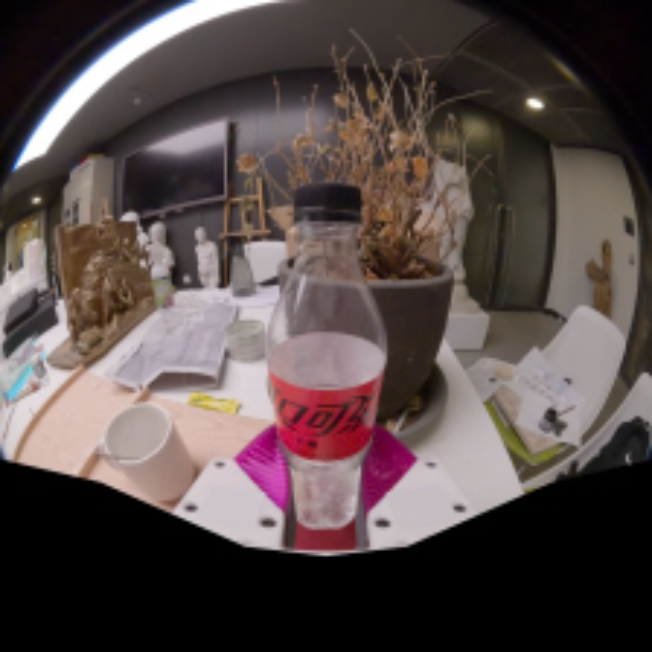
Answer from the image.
* **estimated depth of the white cup @ (138, 446) (centimeters):** 21.0
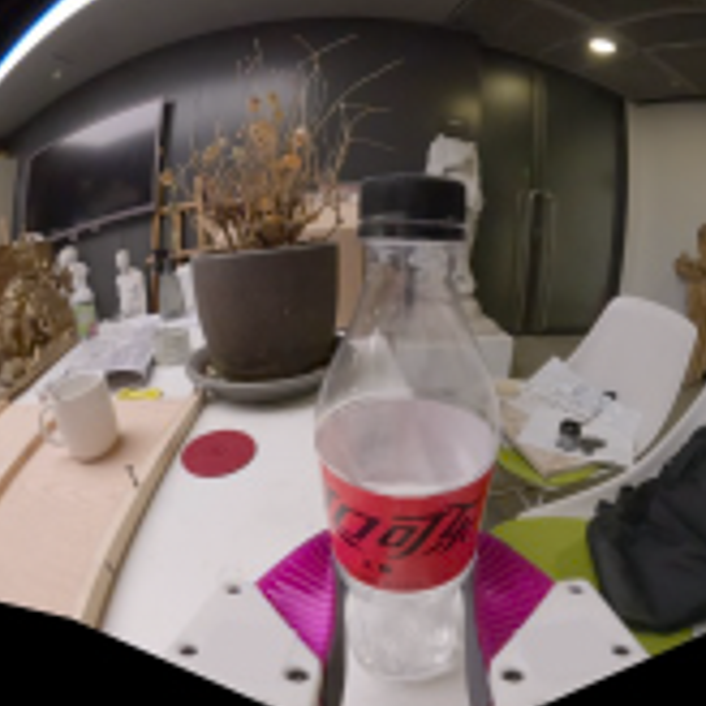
* **estimated depth of the dark round pot @ (264, 312) (centimeters):** 47.5
